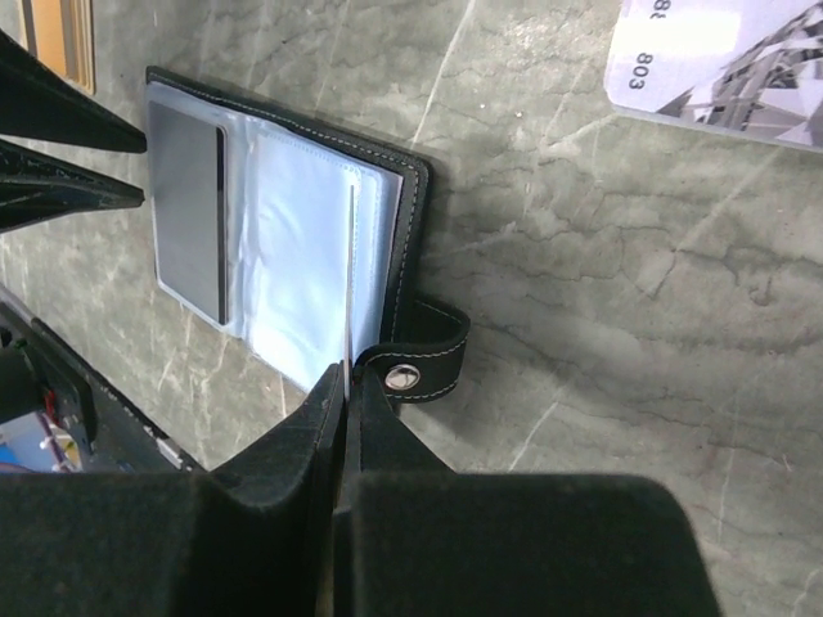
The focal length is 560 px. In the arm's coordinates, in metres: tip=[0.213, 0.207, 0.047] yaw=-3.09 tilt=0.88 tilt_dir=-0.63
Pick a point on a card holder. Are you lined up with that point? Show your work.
Card holder: pixel (311, 219)
Where the gripper would land, going straight down: (426, 340)
Gap right in the picture ≈ -0.045 m
Gap up in the picture ≈ 0.031 m
Picture right, in the arm's axes = (cos(yaw), sin(yaw)) = (cos(-3.09), sin(-3.09)) = (-0.999, -0.052)
Picture up, in the arm's axes = (-sin(yaw), cos(yaw)) = (0.052, -0.999)
Move = gap right × picture right + gap up × picture up = -0.045 × (-0.999, -0.052) + 0.031 × (0.052, -0.999) = (0.047, -0.029) m
Target = tip + move = (0.213, 0.207) + (0.047, -0.029) = (0.260, 0.178) m
Distance to move = √(0.047² + (-0.029)²) = 0.055 m
Lined up (within 0.02 m)? 0.055 ≥ 0.02, so no
